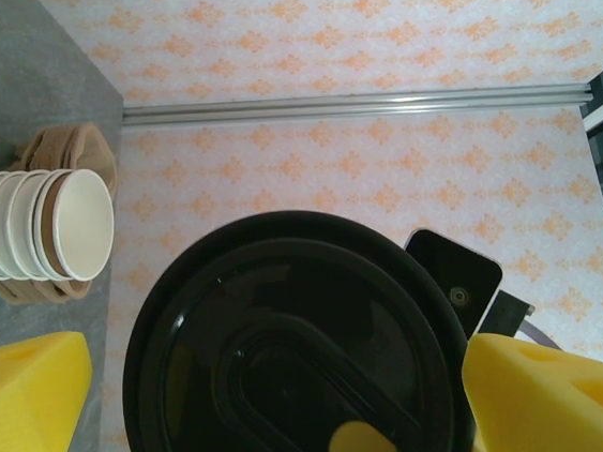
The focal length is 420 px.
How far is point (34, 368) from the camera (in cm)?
7.4
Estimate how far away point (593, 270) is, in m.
0.763
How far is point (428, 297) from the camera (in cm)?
10.3
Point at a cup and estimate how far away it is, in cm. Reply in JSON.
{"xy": [2, 197], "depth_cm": 30.5}
